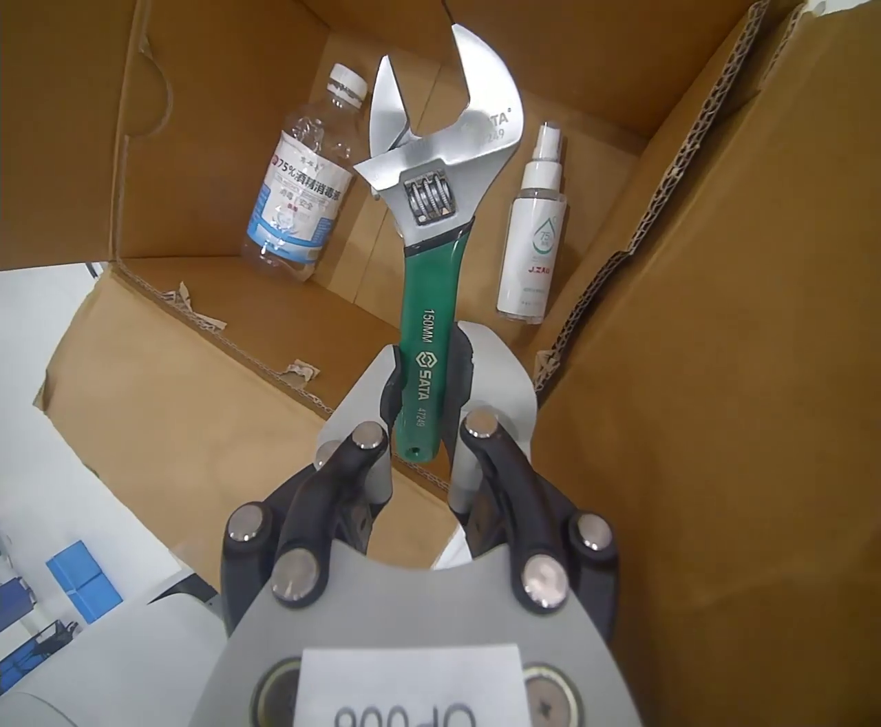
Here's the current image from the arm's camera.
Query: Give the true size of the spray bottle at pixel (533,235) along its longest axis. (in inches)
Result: Roughly 5.5 inches.
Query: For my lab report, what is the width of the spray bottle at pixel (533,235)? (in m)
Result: 0.038 meters, roughly.
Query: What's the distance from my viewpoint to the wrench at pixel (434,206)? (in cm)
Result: About 10.3 centimeters from the camera.
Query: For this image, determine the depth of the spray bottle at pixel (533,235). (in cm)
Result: Depth: 23.7 centimeters.
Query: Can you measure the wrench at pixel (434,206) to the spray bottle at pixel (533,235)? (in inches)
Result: About 6.2 inches.
